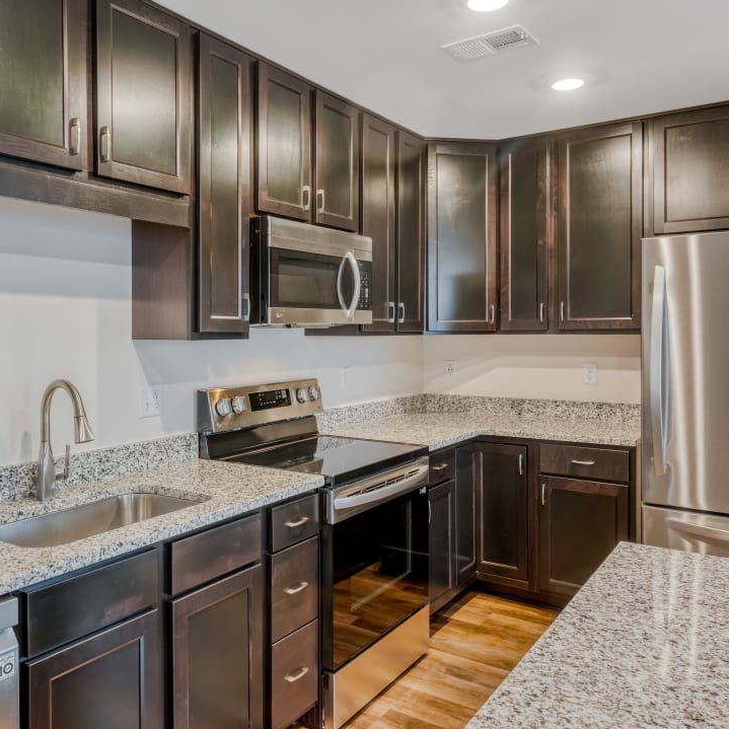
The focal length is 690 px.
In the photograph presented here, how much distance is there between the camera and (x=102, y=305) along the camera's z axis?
2.31 m

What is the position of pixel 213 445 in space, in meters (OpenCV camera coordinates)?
(-0.59, 0.31, 2.71)

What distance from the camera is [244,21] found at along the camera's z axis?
7.25ft

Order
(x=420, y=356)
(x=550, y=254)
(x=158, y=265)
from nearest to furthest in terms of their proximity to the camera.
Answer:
1. (x=158, y=265)
2. (x=550, y=254)
3. (x=420, y=356)

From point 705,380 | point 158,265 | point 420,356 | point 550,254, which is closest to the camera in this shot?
point 158,265

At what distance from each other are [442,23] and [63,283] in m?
1.50

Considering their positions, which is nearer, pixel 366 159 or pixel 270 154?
pixel 270 154

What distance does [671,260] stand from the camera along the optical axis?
9.45ft

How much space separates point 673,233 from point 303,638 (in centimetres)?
240

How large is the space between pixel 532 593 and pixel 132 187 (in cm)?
265

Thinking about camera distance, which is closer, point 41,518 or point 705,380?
point 41,518

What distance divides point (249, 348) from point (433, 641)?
60.2 inches

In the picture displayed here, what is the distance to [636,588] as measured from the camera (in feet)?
4.51

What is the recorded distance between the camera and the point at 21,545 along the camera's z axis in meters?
1.94

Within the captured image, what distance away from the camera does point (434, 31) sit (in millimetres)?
2295

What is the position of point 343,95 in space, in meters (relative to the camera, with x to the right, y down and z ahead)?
(-0.09, -1.16, 2.94)

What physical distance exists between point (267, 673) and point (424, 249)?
7.20 ft

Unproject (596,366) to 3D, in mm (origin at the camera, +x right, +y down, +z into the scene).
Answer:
(1242, 5, 3792)

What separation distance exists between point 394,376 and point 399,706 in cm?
181

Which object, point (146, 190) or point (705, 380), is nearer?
point (146, 190)

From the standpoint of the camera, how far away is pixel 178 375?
2.62 meters

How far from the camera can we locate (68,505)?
2024 millimetres

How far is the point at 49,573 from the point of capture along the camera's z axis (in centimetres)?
151
